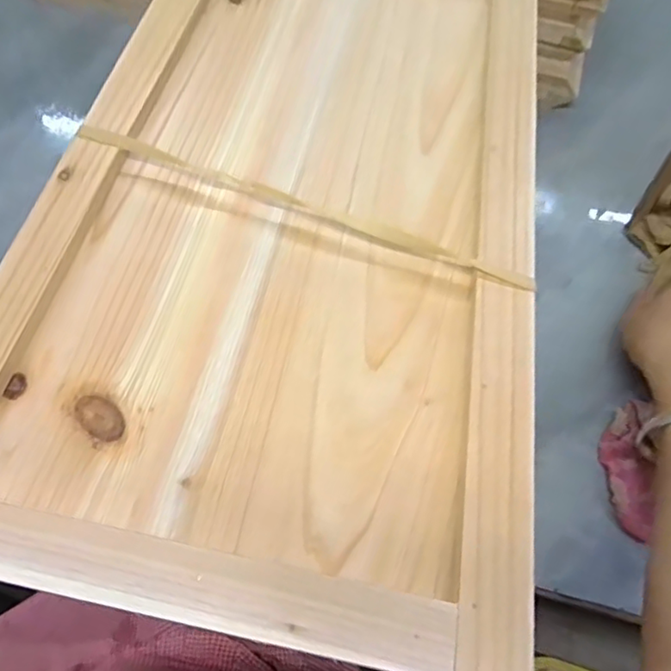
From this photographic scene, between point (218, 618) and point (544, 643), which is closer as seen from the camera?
point (218, 618)

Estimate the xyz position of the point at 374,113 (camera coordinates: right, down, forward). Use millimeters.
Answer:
(19, -118, 340)

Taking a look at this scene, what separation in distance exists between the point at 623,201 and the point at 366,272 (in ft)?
1.325

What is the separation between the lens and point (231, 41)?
0.362 meters

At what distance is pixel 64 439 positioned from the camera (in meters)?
0.232

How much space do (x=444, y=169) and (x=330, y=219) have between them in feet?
0.227

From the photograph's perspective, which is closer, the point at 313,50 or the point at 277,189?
the point at 277,189

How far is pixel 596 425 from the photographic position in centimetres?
49.3

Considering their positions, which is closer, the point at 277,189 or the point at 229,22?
the point at 277,189

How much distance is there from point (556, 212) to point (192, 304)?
43.1 centimetres

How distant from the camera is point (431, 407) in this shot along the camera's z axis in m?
0.252

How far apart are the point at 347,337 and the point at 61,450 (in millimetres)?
133

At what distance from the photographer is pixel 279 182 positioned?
0.311 metres

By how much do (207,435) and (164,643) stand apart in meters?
0.379

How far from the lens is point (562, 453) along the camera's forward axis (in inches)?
19.06

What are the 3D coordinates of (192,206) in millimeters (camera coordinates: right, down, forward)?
(-74, -62, 299)

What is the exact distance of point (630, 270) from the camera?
0.556m

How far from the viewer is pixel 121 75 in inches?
12.99

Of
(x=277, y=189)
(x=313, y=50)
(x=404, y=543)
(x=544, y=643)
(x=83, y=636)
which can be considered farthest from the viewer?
(x=544, y=643)

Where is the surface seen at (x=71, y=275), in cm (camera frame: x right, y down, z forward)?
(-12.6, -2.7, 27.2)

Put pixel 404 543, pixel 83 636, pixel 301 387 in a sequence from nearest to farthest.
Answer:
pixel 404 543 → pixel 301 387 → pixel 83 636

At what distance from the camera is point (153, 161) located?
1.024ft

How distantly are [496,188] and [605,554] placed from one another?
0.307m
